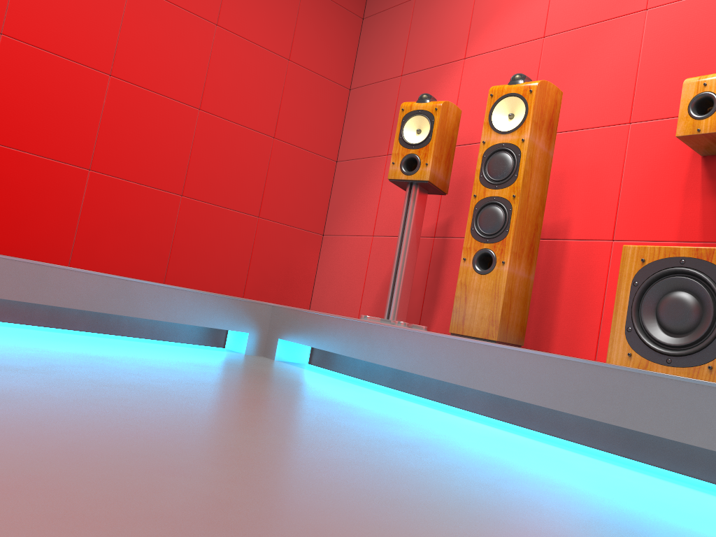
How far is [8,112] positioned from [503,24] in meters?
2.47

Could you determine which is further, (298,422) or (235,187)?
(235,187)

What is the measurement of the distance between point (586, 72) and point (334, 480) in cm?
243

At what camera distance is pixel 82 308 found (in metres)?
2.38

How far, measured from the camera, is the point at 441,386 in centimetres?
232

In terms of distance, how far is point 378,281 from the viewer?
358cm

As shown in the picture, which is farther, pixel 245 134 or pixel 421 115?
pixel 245 134

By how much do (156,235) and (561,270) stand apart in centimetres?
210

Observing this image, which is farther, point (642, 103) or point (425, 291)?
point (425, 291)

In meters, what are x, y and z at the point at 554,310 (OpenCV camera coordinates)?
(0.85, 0.18, 2.68)

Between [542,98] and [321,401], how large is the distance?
4.69ft

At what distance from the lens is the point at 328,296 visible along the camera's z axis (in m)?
3.92

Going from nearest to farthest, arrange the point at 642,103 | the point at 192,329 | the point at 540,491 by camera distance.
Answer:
1. the point at 540,491
2. the point at 642,103
3. the point at 192,329

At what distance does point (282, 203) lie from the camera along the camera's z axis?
3868 mm

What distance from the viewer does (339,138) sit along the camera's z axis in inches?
162

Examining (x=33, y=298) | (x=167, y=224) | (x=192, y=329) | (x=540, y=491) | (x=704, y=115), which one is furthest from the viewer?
(x=167, y=224)

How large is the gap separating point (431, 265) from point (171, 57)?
5.91 feet

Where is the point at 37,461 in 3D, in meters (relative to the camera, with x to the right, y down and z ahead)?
(-0.41, 0.25, 0.80)

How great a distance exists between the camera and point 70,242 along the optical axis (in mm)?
3090

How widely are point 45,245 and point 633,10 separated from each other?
2909 millimetres

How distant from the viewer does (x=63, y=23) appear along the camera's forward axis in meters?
3.02

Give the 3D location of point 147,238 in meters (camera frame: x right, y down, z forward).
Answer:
(-1.13, -0.16, 3.33)

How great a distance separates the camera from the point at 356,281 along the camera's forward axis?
3.73m
